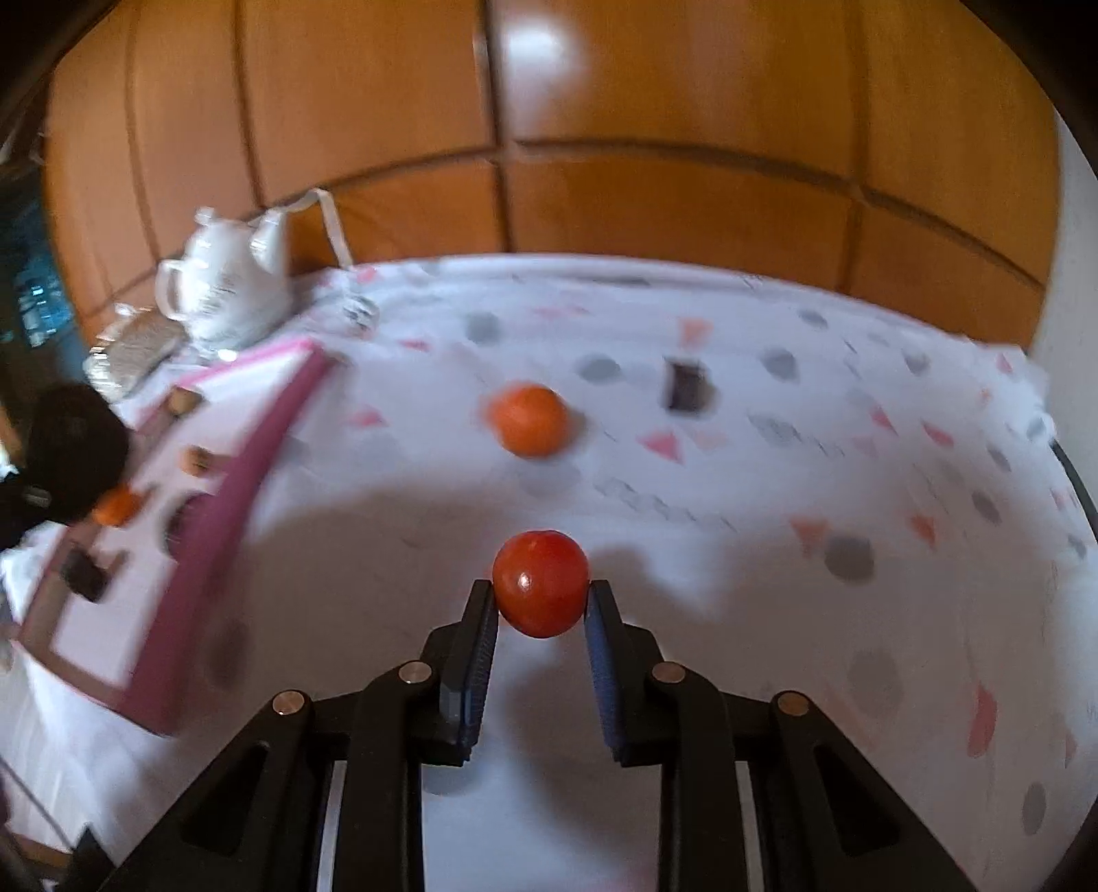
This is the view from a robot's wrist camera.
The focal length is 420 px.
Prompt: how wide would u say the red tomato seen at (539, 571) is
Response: 1.1 inches

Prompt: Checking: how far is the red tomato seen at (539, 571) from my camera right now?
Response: 4.5 inches

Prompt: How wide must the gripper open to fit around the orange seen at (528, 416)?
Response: 1.6 inches

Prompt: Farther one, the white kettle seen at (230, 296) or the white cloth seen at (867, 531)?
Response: The white kettle

